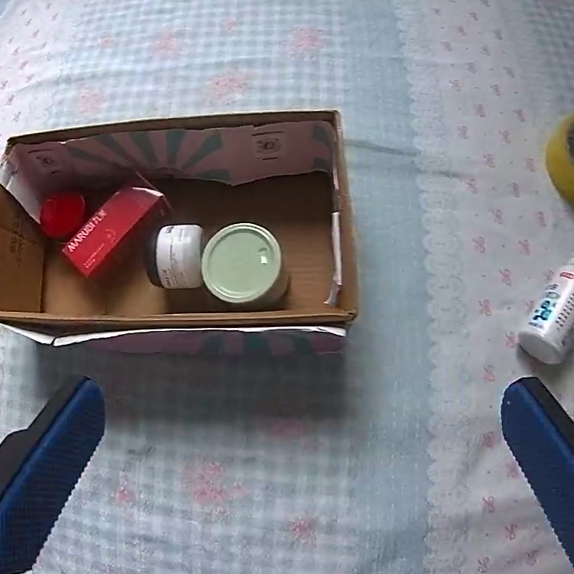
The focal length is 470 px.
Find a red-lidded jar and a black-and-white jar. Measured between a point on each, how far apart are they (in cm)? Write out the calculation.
Red-lidded jar: pixel (62, 212), depth ≈ 40.8 cm
Black-and-white jar: pixel (176, 253), depth ≈ 38.0 cm
Difference in the image plane ≈ 13.1 cm
Depth difference = 40.8 − 38.0 = 2.8 cm
Total distance = √(difference in the image plane² + depth difference²) = √(13.1² + 2.8²) = 13.4 cm
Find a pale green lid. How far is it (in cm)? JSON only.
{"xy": [242, 261], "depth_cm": 38.6}
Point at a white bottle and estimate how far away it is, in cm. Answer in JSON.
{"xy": [562, 306], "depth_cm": 35.7}
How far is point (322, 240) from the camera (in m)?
0.429
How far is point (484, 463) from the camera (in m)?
0.356
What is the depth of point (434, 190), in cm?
44.2
